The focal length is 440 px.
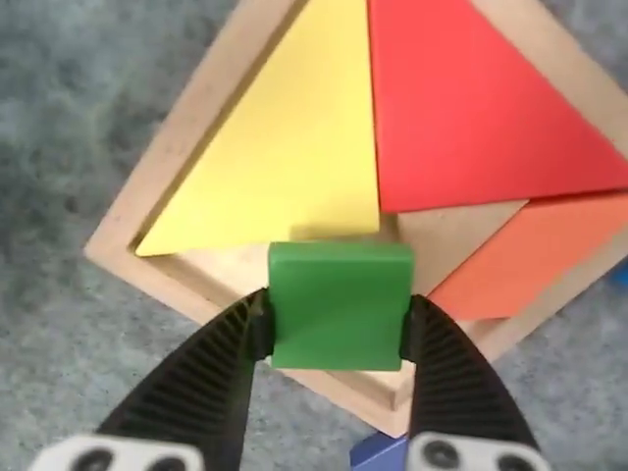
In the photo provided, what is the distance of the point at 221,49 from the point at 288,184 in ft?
0.12

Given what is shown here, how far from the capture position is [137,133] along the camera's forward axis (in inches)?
4.73

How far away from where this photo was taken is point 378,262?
0.355 feet

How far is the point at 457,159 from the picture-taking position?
0.12 m

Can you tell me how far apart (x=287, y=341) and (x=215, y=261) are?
3.4cm

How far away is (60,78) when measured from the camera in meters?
0.12

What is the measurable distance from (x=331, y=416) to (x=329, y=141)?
0.10 meters

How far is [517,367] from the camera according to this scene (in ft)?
0.49

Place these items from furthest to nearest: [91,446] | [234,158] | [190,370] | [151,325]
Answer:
[151,325], [234,158], [190,370], [91,446]

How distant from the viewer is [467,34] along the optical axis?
0.336 feet

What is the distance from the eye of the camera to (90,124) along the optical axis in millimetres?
119

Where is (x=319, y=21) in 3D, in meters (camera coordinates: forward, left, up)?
(0.105, -0.003, 0.049)

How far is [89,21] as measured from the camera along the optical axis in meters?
0.11

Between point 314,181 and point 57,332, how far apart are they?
0.10 m

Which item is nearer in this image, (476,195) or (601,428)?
(476,195)

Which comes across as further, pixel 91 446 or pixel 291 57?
pixel 291 57

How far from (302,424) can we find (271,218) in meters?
0.09

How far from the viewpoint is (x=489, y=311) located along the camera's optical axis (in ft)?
0.44

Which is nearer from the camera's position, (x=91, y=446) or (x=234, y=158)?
(x=91, y=446)

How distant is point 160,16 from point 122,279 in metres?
0.08

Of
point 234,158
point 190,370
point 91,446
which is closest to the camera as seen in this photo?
point 91,446

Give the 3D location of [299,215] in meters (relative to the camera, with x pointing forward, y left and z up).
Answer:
(0.123, 0.002, 0.004)

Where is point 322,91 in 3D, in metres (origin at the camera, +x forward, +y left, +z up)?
(0.111, -0.003, 0.034)
